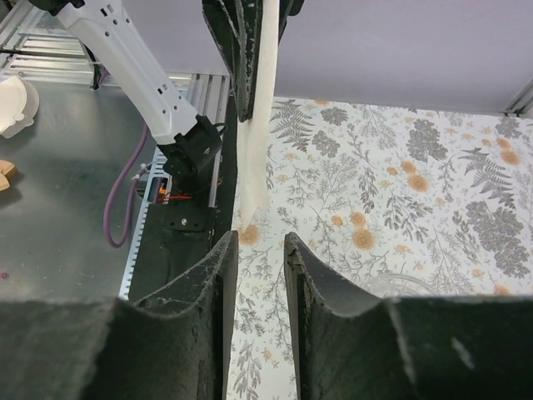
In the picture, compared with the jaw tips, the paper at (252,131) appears higher.
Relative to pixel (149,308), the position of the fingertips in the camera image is higher.
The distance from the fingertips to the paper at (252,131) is 5.5 centimeters.
